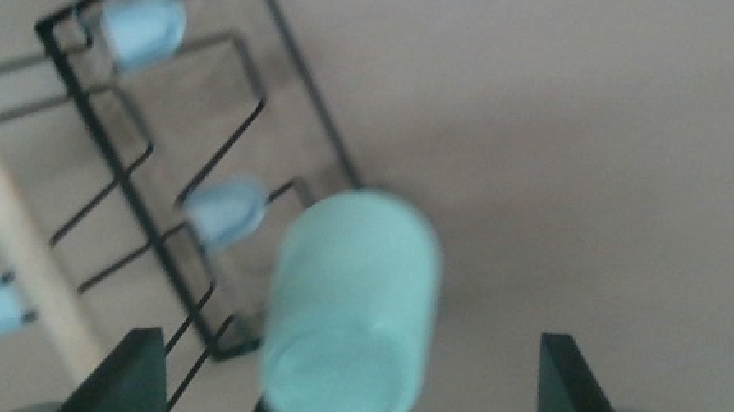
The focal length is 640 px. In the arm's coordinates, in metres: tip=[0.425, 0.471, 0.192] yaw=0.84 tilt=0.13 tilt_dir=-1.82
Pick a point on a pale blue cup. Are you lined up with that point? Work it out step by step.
Pale blue cup: pixel (357, 273)
Where the gripper would land: (417, 158)
Error right in the image ~ -0.017 m
Error up in the image ~ -0.019 m
Image right, in the arm's axes = (cos(yaw), sin(yaw)) = (cos(0.84), sin(0.84)) = (0.667, 0.745)
Image up, in the arm's axes = (-sin(yaw), cos(yaw)) = (-0.745, 0.667)
Move = error right * image right + error up * image up = -0.017 * (0.667, 0.745) + (-0.019) * (-0.745, 0.667) = (0.003, -0.025) m
Goal = tip + move = (0.425, 0.471) + (0.003, -0.025) = (0.428, 0.446) m
Distance to move = sqrt(0.003**2 + (-0.025)**2) = 0.025 m
Lined up (within 0.02 m)? 0.025 >= 0.02, so no
